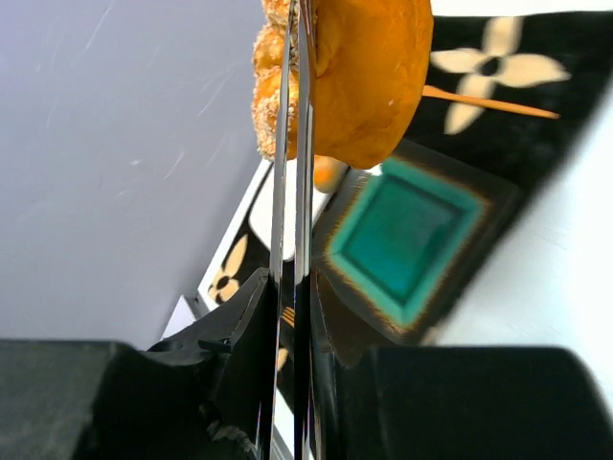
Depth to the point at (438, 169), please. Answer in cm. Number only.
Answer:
42
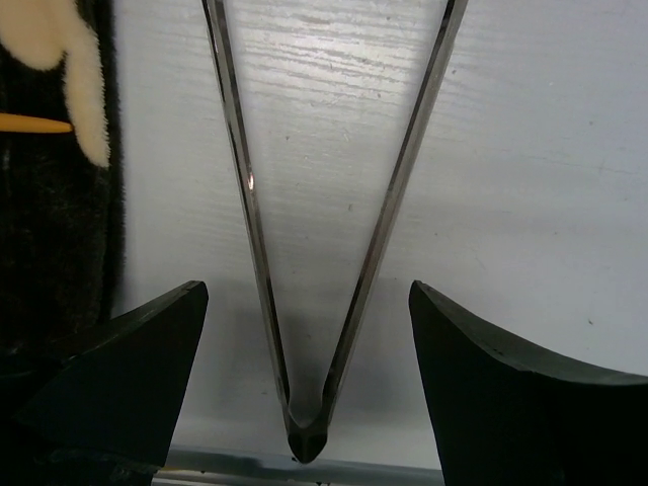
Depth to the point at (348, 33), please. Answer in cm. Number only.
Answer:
16
